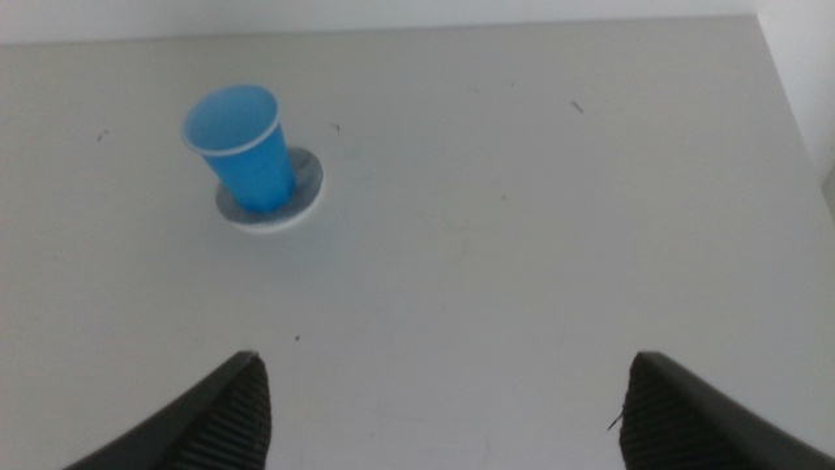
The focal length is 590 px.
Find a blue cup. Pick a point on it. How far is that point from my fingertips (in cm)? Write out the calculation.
Where the fingertips would meet: pixel (450, 391), depth ≈ 11.9 cm
Blue cup: pixel (232, 132), depth ≈ 43.1 cm
Ahead = object depth − fingertip depth = 43.1 − 11.9 = 31.2 cm
Right of the fingertips ≈ -14.1 cm
Down from the fingertips ≈ -10.5 cm
Total distance = √(ahead² + right² + down²) = √(31.2² + (-14.1)² + (-10.5)²) = 35.8 cm
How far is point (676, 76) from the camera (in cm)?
52.3
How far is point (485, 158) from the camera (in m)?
0.486
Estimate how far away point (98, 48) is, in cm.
61.1
